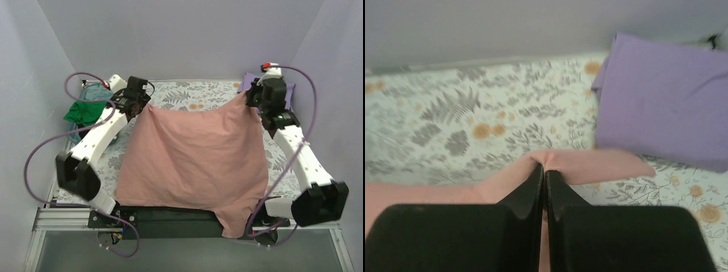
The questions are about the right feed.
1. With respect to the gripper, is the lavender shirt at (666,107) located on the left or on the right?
right
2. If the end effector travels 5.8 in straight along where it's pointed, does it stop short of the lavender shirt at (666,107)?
yes
